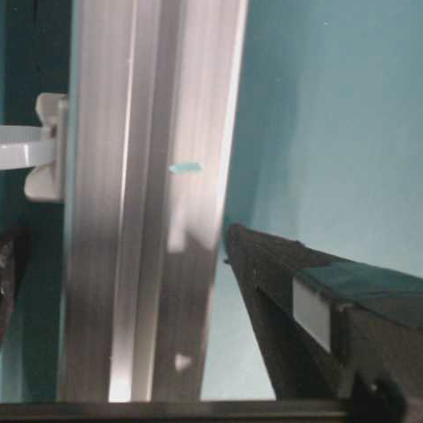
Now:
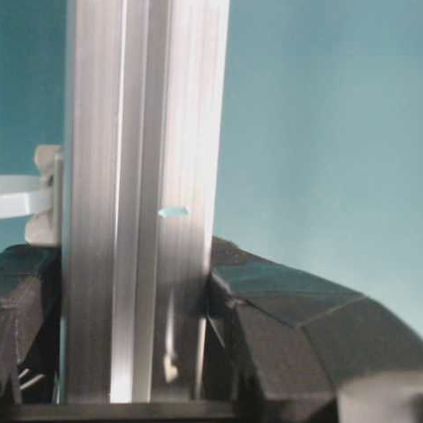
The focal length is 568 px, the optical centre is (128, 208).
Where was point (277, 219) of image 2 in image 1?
[398, 222]
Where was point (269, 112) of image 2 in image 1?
[402, 30]
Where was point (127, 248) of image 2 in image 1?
moved
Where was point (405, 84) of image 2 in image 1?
out of view
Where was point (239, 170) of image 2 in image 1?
[340, 137]
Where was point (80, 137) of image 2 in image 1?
moved
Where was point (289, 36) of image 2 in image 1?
out of view
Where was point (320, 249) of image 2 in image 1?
out of view
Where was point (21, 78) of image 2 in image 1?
out of view
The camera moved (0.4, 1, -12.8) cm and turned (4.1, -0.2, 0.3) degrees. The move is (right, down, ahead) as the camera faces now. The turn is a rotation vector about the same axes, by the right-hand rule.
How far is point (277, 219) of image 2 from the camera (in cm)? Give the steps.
Same point in image 1: (398, 222)
Lens distortion: small
Corrected for the turn = (398, 222) rotated by (-4.1, 0.2, -0.3) degrees = (402, 261)
Shift in x = 402 - 277 = 125 px
Pixels from centre = 402 - 128 = 274 px
Depth = (focal length * move right - pixels from centre * move ahead) / shift = (568 * 0.4 - 274 * (-12.8)) / 125 = (227.2 - (-3507.2)) / 125 = 3734.4 / 125 = 29.9 cm
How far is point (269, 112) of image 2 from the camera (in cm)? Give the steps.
Same point in image 1: (402, 30)
Lens distortion: small
Corrected for the turn = (402, 30) rotated by (-4.1, 0.2, -0.3) degrees = (398, 72)
Shift in x = 398 - 269 = 129 px
Pixels from centre = 398 - 128 = 270 px
Depth = (focal length * move right - pixels from centre * move ahead) / shift = (568 * 0.4 - 270 * (-12.8)) / 129 = (227.2 - (-3456)) / 129 = 3683.2 / 129 = 28.6 cm
